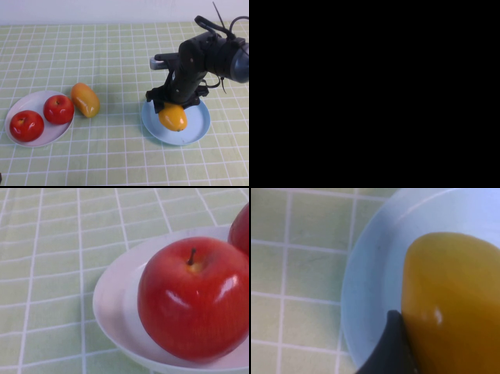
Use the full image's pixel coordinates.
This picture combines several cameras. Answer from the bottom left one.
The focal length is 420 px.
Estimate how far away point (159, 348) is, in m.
0.310
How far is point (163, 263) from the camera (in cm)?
26.3
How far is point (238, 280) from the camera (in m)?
0.251
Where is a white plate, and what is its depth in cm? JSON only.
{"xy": [117, 299], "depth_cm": 35.6}
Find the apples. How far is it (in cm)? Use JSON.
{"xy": [199, 299], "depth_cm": 24.3}
